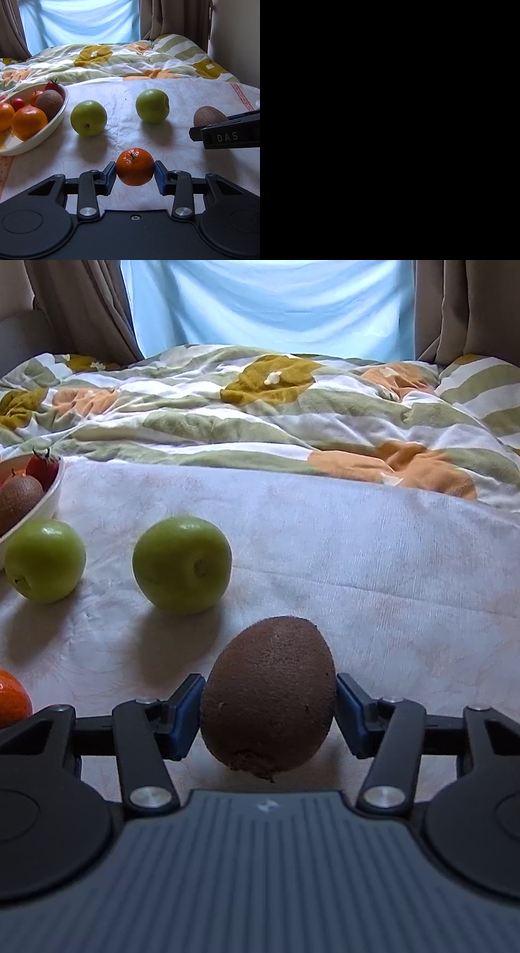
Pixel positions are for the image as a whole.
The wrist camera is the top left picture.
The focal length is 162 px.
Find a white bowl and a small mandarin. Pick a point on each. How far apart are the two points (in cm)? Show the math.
White bowl: pixel (8, 152), depth ≈ 18.0 cm
Small mandarin: pixel (135, 166), depth ≈ 13.0 cm
Gap across the image ≈ 18.6 cm
Depth gap = 18.0 − 13.0 = 5.0 cm
Distance = √(gap across the image² + depth gap²) = √(18.6² + 5.0²) = 19.3 cm
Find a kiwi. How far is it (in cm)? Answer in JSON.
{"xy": [207, 117], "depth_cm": 19.9}
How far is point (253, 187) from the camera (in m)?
0.164
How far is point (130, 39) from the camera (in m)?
1.368
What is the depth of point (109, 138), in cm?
23.7
